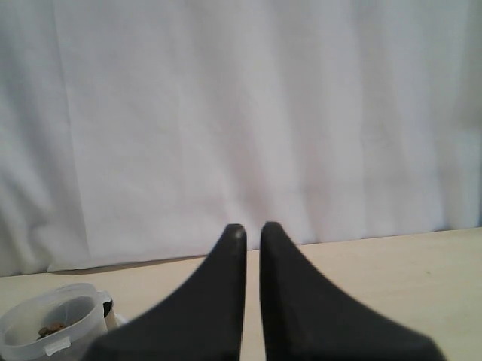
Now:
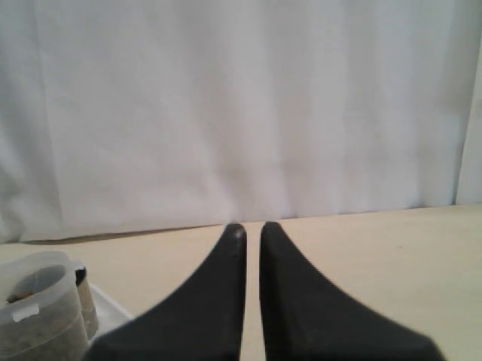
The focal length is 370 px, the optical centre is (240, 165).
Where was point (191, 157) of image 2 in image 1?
[211, 184]
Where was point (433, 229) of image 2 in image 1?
[460, 252]
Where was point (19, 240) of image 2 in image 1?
[47, 270]
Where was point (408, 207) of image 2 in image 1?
[434, 230]
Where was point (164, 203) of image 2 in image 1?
[186, 230]
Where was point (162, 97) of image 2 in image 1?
[182, 127]
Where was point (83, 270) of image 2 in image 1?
[110, 302]
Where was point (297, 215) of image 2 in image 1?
[320, 240]
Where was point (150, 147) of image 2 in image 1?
[171, 176]
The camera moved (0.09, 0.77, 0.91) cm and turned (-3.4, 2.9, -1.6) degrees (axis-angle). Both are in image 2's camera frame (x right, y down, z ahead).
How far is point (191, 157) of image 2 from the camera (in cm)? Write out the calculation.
In image 1: (211, 184)
Lens distortion: small
With the camera's turn undone = (211, 184) rotated by (3.4, -2.9, 1.6) degrees = (192, 161)
Shift in y = 161 − 157 = 4 px, too small to triangulate
Estimated depth ≈ 68.0 cm
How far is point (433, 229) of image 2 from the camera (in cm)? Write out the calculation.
In image 1: (460, 252)
Lens distortion: small
With the camera's turn undone = (460, 252) rotated by (3.4, -2.9, 1.6) degrees = (431, 233)
Shift in y = 233 − 229 = 4 px, too small to triangulate
Estimated depth ≈ 62.7 cm
